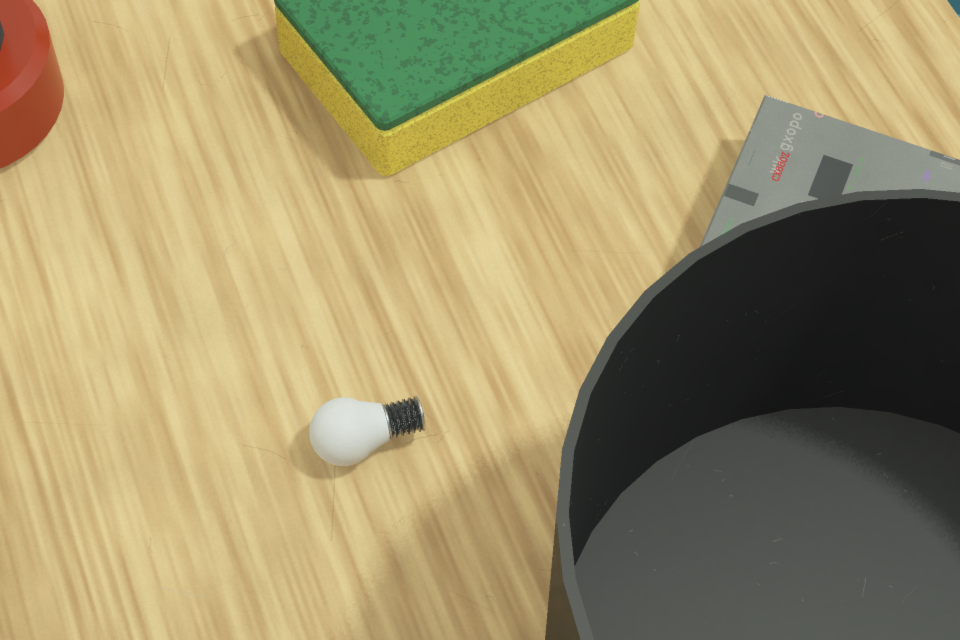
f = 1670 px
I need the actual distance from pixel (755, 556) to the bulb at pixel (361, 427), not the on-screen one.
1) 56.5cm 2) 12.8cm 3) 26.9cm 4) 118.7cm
2
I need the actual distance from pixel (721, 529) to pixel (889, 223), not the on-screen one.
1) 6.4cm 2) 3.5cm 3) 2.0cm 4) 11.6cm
4
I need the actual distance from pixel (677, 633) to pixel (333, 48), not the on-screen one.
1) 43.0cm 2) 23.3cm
2
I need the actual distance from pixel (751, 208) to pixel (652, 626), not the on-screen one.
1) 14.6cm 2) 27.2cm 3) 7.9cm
1
